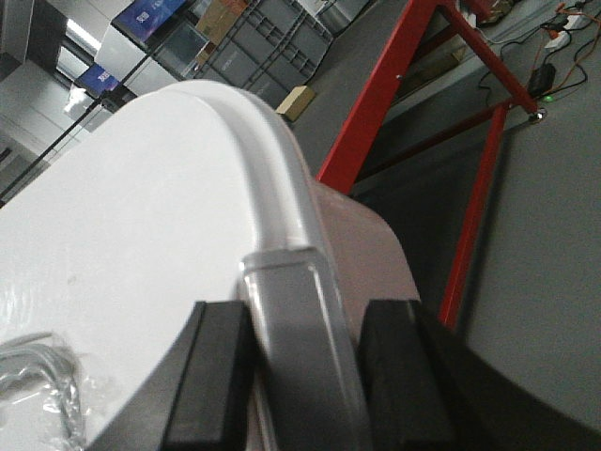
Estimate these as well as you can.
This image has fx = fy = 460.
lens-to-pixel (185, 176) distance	14 centimetres.
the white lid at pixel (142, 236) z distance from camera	15 centimetres.
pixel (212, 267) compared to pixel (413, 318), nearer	Pixel (413, 318).
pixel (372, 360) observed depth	9 centimetres.
